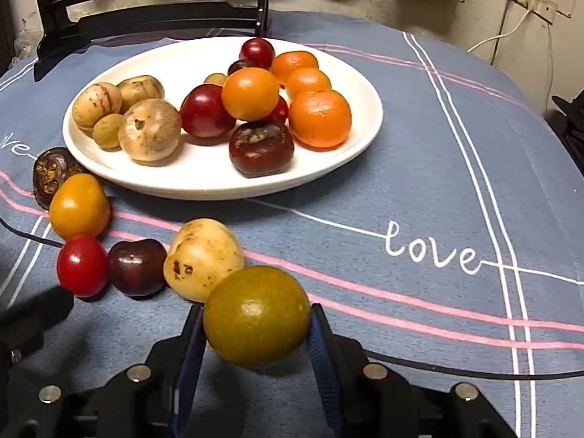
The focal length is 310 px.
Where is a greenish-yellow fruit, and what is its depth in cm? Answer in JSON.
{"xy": [256, 315], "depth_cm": 9.8}
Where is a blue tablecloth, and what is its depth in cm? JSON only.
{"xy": [441, 186], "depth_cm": 19.6}
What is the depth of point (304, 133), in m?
0.202
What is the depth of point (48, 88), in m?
0.302
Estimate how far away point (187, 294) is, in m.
0.136
